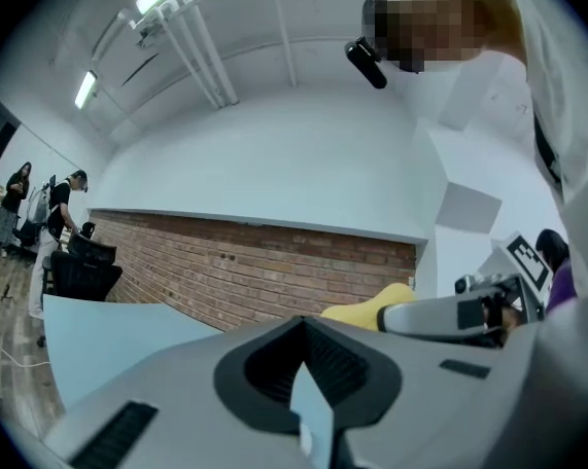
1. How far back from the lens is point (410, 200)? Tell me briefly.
The distance between the lens and point (410, 200) is 69.9 centimetres.
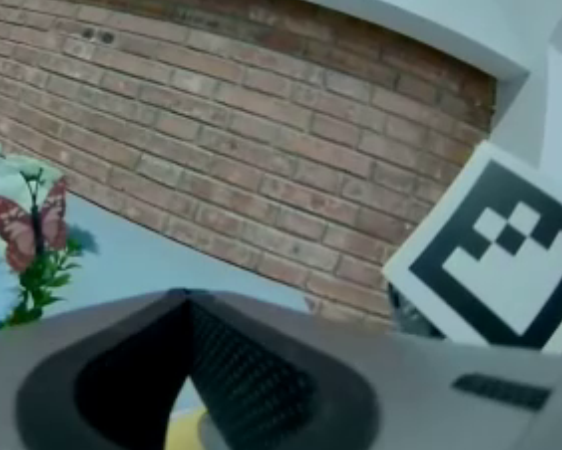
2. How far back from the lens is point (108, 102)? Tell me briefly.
The distance between the lens and point (108, 102) is 63.7 centimetres.
